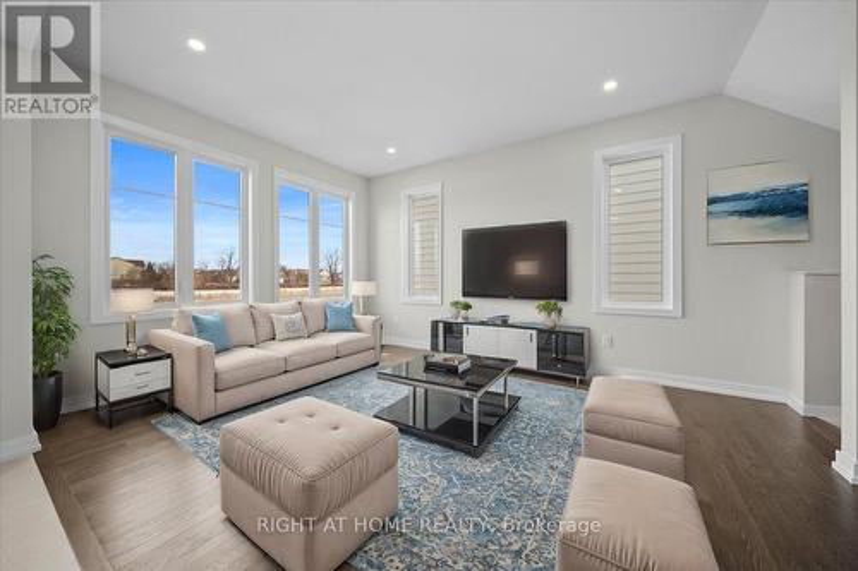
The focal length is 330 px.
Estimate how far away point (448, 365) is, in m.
2.668
